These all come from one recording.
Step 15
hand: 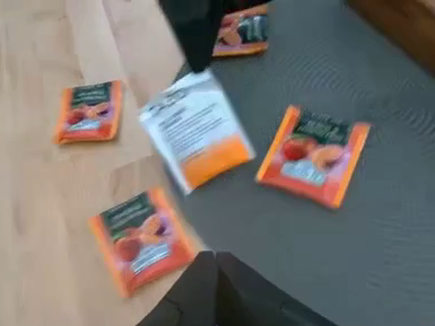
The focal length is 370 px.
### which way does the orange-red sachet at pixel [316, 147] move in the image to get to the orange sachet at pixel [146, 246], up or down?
down

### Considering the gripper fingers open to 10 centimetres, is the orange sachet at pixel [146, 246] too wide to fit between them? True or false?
false

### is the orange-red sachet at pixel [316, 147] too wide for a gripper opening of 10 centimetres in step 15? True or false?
false

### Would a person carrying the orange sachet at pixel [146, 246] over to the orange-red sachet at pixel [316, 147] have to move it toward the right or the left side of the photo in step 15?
right

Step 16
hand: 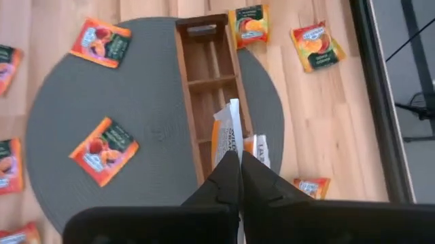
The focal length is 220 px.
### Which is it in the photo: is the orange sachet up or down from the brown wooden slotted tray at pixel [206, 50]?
down

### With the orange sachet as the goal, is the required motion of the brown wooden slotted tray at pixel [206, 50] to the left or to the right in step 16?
left

